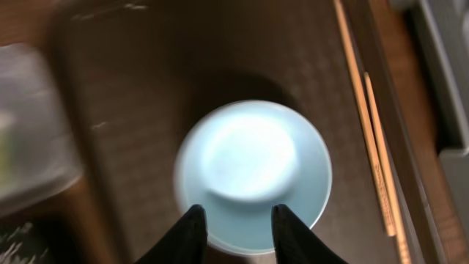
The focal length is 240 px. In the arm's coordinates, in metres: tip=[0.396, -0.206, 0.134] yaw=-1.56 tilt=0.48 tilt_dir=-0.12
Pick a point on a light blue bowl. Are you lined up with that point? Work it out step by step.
Light blue bowl: pixel (252, 172)
Going straight down, the gripper lands at: (226, 170)
Offset right in the image ~ 0.025 m
Offset up in the image ~ -0.001 m
Image right, in the arm's axes = (cos(yaw), sin(yaw)) = (cos(-1.56), sin(-1.56)) = (0.011, -1.000)
Image up, in the arm's axes = (-sin(yaw), cos(yaw)) = (1.000, 0.011)
Move = offset right * image right + offset up * image up = 0.025 * (0.011, -1.000) + (-0.001) * (1.000, 0.011) = (-0.001, -0.025) m
New position = tip + move = (0.396, -0.206) + (-0.001, -0.025) = (0.395, -0.231) m
Length of the move = sqrt((-0.001)**2 + (-0.025)**2) = 0.025 m
Lined up (within 0.02 m)? 0.025 >= 0.02, so no
